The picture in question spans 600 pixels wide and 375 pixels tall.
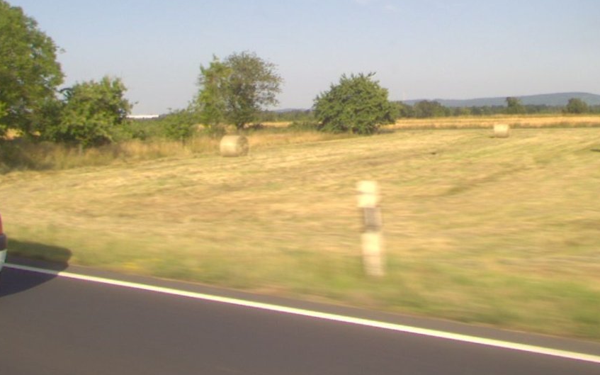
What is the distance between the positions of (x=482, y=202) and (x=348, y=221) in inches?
183

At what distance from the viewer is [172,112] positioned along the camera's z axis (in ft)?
170

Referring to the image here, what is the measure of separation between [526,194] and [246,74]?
176ft

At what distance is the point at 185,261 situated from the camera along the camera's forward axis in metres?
8.16

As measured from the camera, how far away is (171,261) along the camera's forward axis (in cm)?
791

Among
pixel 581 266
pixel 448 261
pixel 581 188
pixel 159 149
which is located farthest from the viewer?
pixel 159 149

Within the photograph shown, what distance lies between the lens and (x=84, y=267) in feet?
26.5

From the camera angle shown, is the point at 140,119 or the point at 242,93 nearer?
the point at 140,119

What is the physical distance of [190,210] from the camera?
18641 millimetres

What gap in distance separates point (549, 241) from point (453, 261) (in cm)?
277

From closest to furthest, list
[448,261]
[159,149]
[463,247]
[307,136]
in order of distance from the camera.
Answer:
[448,261] < [463,247] < [159,149] < [307,136]

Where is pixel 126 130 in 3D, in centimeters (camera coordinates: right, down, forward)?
(-1204, -384, 4897)

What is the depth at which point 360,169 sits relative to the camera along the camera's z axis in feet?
104

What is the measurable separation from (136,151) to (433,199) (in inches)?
1117

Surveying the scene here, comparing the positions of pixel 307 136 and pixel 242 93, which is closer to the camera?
pixel 307 136

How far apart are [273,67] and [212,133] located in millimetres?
21794

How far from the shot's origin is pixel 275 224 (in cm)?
1470

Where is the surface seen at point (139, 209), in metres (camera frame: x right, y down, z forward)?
(-4.29, 0.53, 19.02)

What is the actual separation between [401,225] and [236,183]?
12.4 meters

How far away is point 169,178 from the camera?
1108 inches

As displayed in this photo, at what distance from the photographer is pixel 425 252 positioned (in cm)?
1107

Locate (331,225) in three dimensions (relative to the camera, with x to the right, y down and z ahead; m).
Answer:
(0.68, 0.75, 14.55)

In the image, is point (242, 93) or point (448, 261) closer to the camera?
point (448, 261)
